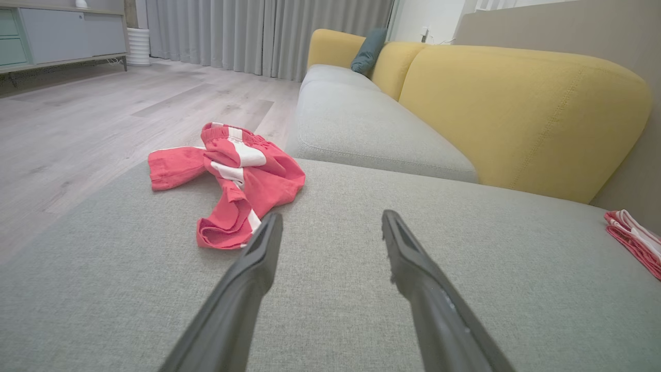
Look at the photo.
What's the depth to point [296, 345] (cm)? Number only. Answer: 18.9
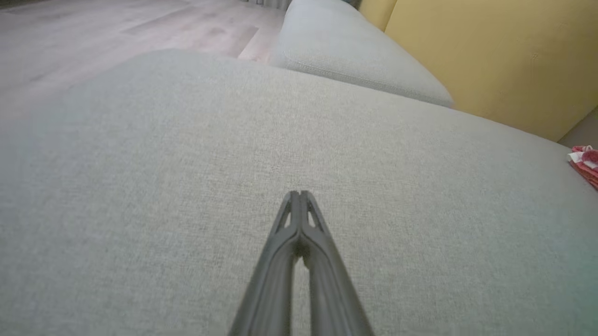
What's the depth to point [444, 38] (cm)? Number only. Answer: 82.6
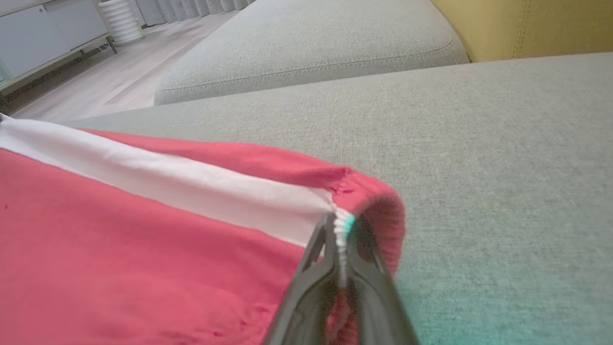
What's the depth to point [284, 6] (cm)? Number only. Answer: 77.8
